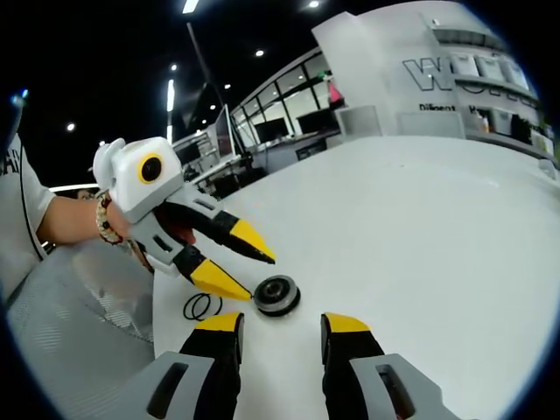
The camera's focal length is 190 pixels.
Give the depth of the spot at x=283, y=94 relative to the camera. Report lengths in centimetres. A rough figure will do. Digits only.

336

Give the depth of the spot at x=283, y=351 relative to the camera. Report lengths in centimetres. A rough figure will do. Digits only.

12

Give the depth of the spot at x=358, y=165 relative to the camera. Report lengths in centimetres. A rough figure will do. Digits only.

48

Give the depth of the spot at x=403, y=132 relative to the camera. Report lengths in centimetres. A rough figure will do. Digits only.

86

